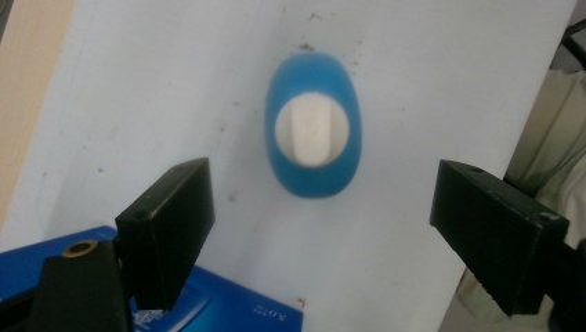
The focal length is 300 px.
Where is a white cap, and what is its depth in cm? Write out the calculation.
Pixel: (311, 127)
Endpoints: (279, 113), (344, 146)
Apparent size = √((344 − 279)² + (146 − 113)²) = 73 px
Real size ≈ 3.3 cm
Distance from the camera = focal length × real size ÷ apparent size = 300 × 3.3 ÷ 73 = 13.6 cm
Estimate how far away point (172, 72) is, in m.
0.329
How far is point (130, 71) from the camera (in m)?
0.333
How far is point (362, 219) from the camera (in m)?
0.319
